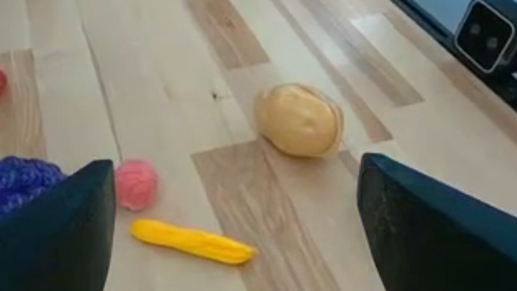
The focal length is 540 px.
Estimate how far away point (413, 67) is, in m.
0.418
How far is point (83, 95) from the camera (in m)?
0.387
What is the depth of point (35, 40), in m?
0.438
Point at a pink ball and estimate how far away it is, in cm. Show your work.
Pixel: (137, 175)
Opposite edges: (137, 160), (137, 210)
Apparent span = 210 - 160 = 50 px
True span ≈ 2.8 cm
Depth = focal length · true span / apparent span = 540 · 2.8 / 50 = 30.2 cm
